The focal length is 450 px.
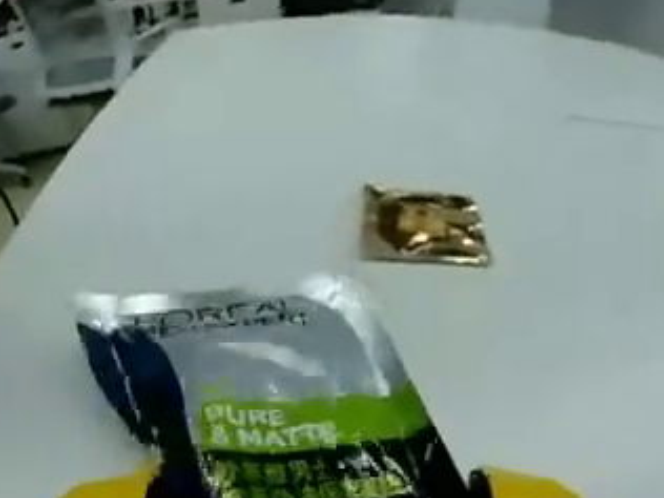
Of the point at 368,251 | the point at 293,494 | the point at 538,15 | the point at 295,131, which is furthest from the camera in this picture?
the point at 538,15

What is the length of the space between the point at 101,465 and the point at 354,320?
102mm

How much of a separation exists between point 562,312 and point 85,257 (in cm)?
22.9

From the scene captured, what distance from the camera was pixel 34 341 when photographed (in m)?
0.16

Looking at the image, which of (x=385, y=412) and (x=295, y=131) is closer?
(x=385, y=412)

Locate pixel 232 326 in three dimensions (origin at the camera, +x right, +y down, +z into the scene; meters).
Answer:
(-0.036, 0.028, 0.155)

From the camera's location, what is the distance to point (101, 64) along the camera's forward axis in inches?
54.17

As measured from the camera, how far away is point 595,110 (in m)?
0.41

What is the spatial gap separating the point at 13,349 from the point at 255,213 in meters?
0.14

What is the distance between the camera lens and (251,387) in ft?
0.43

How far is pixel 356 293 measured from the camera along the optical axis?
0.592ft

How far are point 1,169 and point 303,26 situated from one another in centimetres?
179.9

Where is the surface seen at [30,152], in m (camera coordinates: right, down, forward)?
(-1.476, -0.503, 1.801)

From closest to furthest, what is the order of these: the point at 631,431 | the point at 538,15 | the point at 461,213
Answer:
the point at 631,431 → the point at 461,213 → the point at 538,15

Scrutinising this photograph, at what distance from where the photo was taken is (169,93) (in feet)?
1.36

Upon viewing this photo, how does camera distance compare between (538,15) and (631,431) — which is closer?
(631,431)

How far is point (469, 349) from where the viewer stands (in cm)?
15.9

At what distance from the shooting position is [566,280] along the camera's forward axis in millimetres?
191

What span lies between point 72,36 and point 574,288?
1725 millimetres

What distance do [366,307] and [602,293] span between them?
0.383 ft

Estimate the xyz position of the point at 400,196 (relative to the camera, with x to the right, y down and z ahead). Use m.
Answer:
(0.038, -0.029, 0.243)

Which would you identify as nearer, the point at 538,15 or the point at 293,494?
the point at 293,494

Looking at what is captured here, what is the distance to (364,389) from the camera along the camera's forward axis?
135mm
